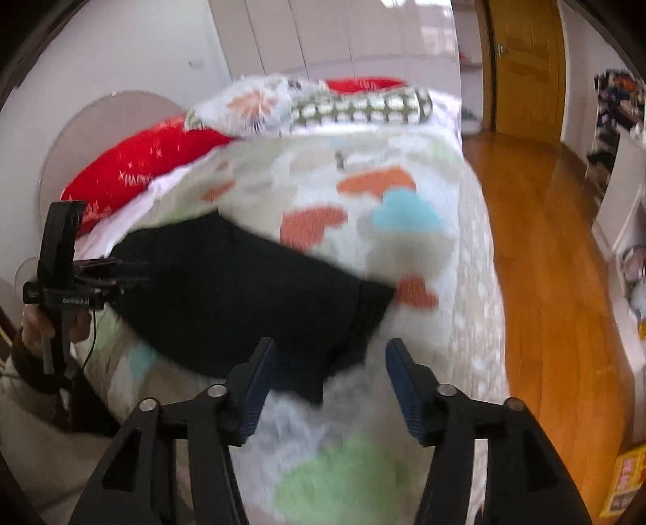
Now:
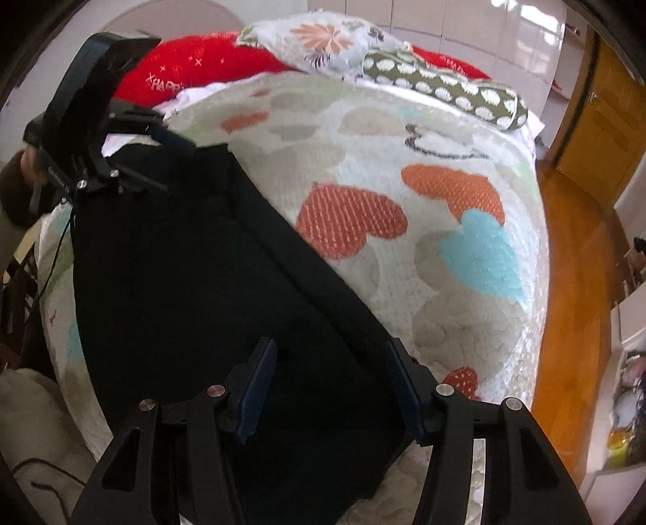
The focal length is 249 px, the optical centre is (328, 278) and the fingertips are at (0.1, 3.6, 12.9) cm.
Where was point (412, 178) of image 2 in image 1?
[346, 187]
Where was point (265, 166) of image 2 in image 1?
[246, 215]
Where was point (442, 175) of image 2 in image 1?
[366, 177]
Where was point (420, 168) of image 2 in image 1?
[349, 179]
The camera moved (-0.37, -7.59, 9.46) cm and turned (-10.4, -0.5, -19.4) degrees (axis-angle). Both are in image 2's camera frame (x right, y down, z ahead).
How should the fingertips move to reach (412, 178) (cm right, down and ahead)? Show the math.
In image 1: (346, 187)
Lens distortion: too large to triangulate
Estimated depth ≈ 22.3 cm
Right of the camera ≈ 8.3 cm
Down from the camera ≈ -10.0 cm
From the fingertips = (right, down, depth) - fingertips = (8.3, -10.0, 22.3) - (0.1, 3.6, 12.9) = (8.2, -13.6, 9.4) cm
Between the fingers? no
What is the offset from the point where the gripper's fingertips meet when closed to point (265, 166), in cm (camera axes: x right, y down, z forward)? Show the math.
In image 1: (246, 215)
Lens distortion: too large to triangulate
Estimated depth ≈ 24.9 cm
Right of the camera ≈ -6.9 cm
Down from the camera ≈ -12.3 cm
From the fingertips = (right, down, depth) - fingertips = (-6.9, -12.3, 24.9) - (0.1, 3.6, 12.9) = (-7.0, -15.9, 12.0) cm
Between the fingers? no
